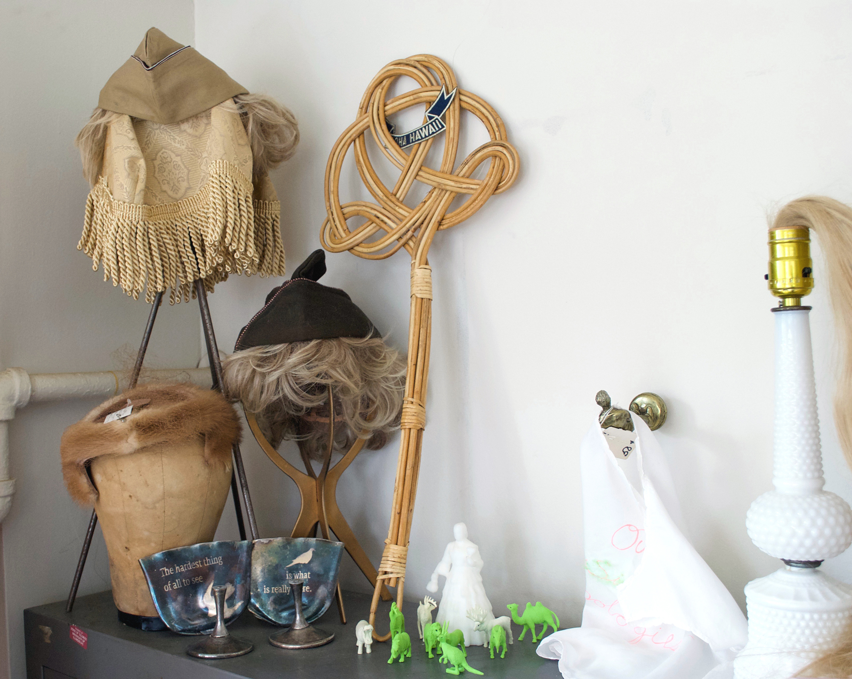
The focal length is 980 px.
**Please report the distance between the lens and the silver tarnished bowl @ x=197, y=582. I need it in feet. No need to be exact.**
4

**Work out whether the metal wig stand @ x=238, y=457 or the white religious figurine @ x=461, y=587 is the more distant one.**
metal wig stand

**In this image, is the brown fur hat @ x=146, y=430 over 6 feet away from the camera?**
No

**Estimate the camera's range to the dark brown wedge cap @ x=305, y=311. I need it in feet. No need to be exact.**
4

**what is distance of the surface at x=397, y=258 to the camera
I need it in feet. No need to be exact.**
4

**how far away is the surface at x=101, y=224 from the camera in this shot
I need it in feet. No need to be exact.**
4

